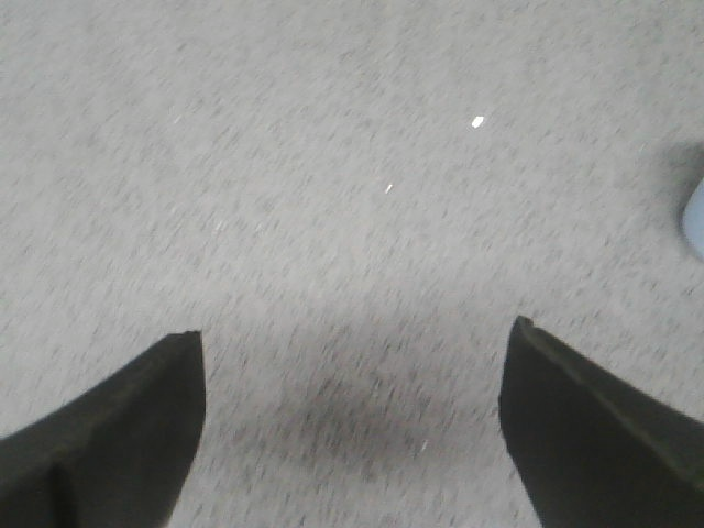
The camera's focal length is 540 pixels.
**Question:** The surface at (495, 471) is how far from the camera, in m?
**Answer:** 0.291 m

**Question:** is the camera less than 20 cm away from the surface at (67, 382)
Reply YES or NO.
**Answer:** NO

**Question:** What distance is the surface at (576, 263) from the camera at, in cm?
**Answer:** 33.9 cm

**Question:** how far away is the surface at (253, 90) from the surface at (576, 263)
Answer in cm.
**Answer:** 25.3 cm

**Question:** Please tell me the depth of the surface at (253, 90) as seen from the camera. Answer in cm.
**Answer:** 39.6 cm

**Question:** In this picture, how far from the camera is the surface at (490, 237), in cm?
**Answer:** 34.7 cm

